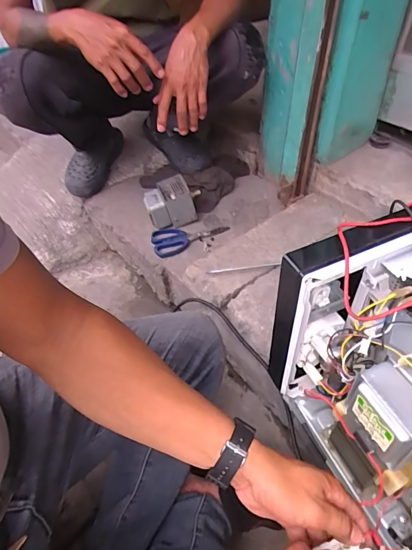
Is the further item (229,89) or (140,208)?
(140,208)

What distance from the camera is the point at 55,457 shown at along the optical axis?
0.452 m

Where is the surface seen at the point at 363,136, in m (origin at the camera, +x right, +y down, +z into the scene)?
(0.359, -0.316, 0.880)

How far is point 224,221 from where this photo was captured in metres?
0.902

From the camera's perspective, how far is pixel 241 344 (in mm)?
680

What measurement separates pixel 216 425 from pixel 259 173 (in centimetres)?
78.9

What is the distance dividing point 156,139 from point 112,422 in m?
0.795

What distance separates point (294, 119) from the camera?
786mm

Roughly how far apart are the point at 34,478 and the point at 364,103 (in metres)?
0.885

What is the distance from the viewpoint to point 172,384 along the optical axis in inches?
15.90

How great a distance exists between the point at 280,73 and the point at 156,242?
1.512 ft

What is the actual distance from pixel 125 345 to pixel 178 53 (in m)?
0.501

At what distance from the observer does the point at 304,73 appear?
2.337ft

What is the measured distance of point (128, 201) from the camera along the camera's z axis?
962mm

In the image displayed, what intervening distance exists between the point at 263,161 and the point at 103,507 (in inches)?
32.95

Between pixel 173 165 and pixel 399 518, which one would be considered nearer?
pixel 399 518

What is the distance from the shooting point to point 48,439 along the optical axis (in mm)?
451

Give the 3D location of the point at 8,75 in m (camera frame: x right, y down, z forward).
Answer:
(-0.331, -0.334, 0.636)

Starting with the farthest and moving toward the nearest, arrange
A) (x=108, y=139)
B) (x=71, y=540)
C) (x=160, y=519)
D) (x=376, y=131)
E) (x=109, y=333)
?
(x=108, y=139)
(x=376, y=131)
(x=71, y=540)
(x=160, y=519)
(x=109, y=333)

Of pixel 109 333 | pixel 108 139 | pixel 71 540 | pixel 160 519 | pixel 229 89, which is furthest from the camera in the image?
pixel 108 139

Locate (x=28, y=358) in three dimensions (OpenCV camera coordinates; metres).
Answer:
(-0.179, 0.083, 0.384)

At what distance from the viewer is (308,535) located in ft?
1.297

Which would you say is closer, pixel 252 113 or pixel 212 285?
pixel 212 285
